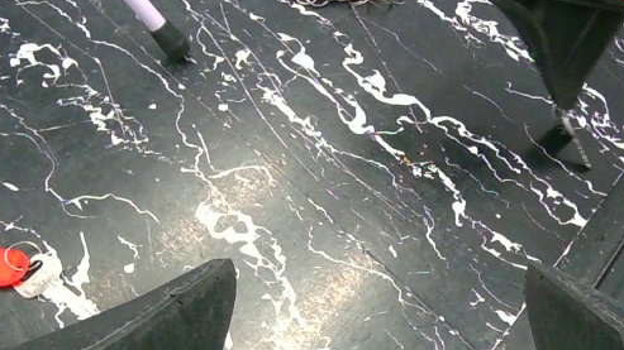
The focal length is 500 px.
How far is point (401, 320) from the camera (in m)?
0.31
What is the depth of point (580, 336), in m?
0.11
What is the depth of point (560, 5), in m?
0.32
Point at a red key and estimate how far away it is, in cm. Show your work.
Position in the image: (13, 260)
Opposite edges: (10, 249), (10, 286)
Size in the image = 286 - 249 = 37 px
True size: about 2.2 cm
Depth = focal length * true size / size in the image = 500 * 2.2 / 37 = 29.7 cm
